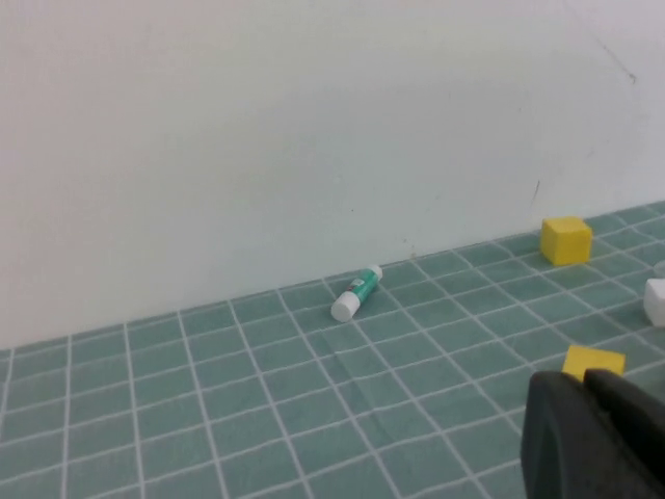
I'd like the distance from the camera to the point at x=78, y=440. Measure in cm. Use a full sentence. Measured from the camera, the point at x=78, y=440 is 45.4 cm away.
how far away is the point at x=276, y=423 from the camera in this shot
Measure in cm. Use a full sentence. The distance from the camera to the point at x=276, y=423 is 45.2 cm.
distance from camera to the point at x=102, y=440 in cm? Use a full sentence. In this image, the depth of the point at x=102, y=440 is roughly 45.0 cm.
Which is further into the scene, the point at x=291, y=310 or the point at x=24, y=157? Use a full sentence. Of the point at x=291, y=310 and the point at x=24, y=157, the one with the larger depth is the point at x=291, y=310.
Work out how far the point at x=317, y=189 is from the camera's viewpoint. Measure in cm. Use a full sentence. In this image, the depth of the point at x=317, y=189 is roughly 61.7 cm.
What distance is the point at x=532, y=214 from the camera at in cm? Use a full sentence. Looking through the camera, the point at x=532, y=214 is about 71.7 cm away.
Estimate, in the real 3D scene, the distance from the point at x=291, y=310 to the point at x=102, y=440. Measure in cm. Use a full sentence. Measured point to point, the point at x=291, y=310 and the point at x=102, y=440 are 20.9 cm apart.
